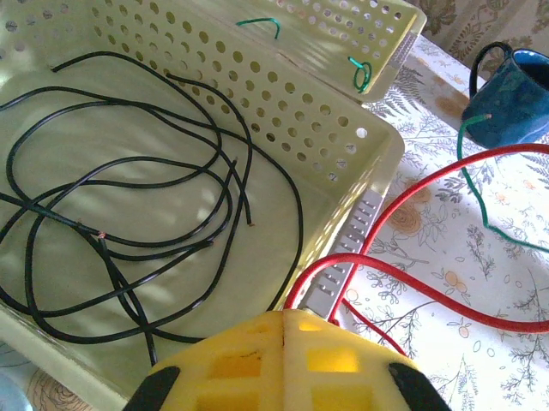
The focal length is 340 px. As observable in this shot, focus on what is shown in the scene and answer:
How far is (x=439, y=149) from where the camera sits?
36.5 centimetres

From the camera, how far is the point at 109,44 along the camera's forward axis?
11.32 inches

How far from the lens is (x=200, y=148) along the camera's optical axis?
268mm

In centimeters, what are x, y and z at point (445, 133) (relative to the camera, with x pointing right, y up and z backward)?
(19.6, 8.5, -38.6)

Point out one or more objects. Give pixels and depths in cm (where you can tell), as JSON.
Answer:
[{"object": "red cable", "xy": [415, 191]}, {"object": "pale perforated basket", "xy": [299, 111], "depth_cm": 24.5}, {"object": "black cable", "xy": [129, 183]}, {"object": "blue mug", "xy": [510, 99], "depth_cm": 34.6}]

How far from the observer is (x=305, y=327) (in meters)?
0.080

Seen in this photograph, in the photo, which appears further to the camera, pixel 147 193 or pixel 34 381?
pixel 147 193

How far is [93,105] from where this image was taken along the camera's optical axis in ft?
0.852

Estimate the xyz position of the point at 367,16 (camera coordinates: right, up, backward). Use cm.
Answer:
(10.2, 21.5, -37.6)

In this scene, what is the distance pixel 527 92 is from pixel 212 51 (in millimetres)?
310

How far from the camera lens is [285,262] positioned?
9.18 inches

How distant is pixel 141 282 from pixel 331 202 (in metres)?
0.156

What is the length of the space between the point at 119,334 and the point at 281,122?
0.177 metres

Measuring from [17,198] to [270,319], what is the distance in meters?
0.203

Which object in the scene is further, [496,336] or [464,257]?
[464,257]

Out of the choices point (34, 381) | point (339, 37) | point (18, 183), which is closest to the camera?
point (34, 381)

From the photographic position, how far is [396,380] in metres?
0.058

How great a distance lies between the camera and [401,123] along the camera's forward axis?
37.2 cm
